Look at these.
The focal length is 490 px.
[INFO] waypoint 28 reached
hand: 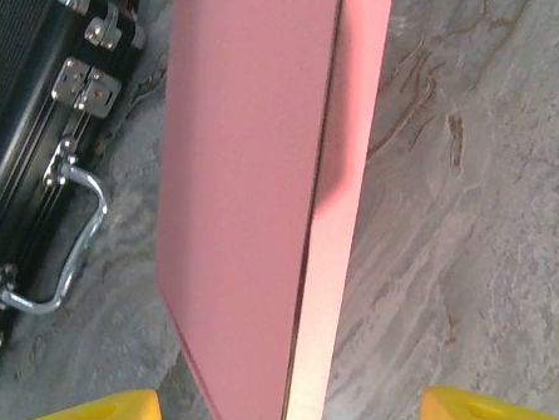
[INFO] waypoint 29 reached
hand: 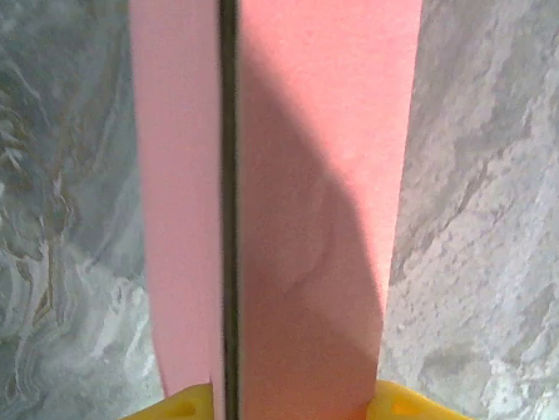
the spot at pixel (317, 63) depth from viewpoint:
57 mm
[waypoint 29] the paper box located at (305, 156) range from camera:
60 mm
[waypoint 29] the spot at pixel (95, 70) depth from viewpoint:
199 mm
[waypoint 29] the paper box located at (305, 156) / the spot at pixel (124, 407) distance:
217 mm
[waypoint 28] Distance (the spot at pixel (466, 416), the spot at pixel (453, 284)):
134 mm
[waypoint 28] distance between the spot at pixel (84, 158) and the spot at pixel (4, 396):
185 mm
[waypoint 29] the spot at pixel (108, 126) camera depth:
203 mm
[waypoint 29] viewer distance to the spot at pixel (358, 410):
79 mm
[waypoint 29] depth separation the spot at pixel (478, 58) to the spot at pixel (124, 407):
59 mm
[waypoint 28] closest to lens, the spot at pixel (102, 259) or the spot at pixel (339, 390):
the spot at pixel (339, 390)
